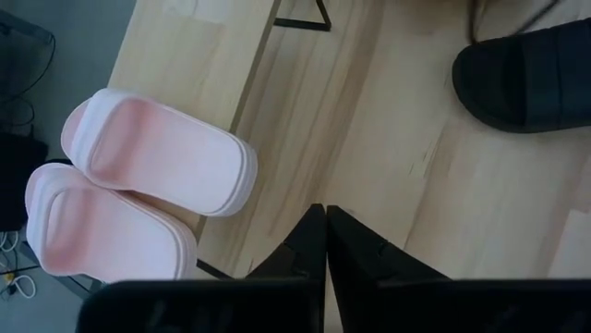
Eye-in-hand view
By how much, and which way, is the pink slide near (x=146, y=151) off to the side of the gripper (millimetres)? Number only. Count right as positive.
-158

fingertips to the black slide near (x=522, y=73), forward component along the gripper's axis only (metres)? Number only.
0.218

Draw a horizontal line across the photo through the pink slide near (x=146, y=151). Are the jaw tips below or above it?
Below.

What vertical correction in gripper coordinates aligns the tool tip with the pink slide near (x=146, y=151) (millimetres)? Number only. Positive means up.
-27

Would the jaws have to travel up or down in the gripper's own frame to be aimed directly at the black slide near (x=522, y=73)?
up

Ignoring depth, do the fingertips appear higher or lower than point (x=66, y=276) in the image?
Higher.

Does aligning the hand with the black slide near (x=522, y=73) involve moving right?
Yep.

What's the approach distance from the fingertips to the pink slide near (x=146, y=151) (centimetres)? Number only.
18.1

